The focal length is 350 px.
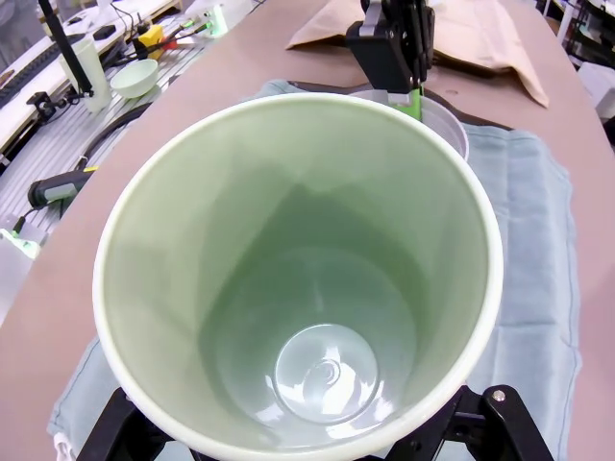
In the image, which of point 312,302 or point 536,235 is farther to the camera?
point 536,235

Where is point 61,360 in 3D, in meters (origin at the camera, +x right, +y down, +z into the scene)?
(-0.203, 0.100, 0.220)

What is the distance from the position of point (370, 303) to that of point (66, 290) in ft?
0.869

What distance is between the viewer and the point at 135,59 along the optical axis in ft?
2.332

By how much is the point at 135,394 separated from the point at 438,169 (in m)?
0.093

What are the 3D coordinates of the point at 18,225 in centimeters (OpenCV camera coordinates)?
(-46.9, -2.1, 41.7)

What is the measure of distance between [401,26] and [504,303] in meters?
0.201

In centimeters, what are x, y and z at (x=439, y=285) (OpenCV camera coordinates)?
(4.2, 1.5, 10.7)

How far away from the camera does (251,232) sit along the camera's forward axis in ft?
0.430

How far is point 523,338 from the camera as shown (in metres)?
0.198

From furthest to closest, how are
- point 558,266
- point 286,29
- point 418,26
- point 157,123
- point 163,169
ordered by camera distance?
1. point 286,29
2. point 157,123
3. point 558,266
4. point 418,26
5. point 163,169

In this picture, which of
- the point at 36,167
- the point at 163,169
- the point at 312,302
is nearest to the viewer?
the point at 163,169

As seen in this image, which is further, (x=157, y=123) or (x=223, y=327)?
(x=157, y=123)

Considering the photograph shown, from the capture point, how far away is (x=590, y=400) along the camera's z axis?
0.597 ft

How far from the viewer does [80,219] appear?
29.7 centimetres

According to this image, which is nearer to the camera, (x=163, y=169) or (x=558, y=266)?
(x=163, y=169)

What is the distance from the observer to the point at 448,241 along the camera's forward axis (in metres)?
0.096

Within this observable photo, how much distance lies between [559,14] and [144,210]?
3.674 m

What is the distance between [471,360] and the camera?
0.060 metres

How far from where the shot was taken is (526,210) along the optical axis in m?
0.253

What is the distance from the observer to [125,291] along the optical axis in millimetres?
86

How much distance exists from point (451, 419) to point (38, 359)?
0.309 meters

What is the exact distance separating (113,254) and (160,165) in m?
0.030
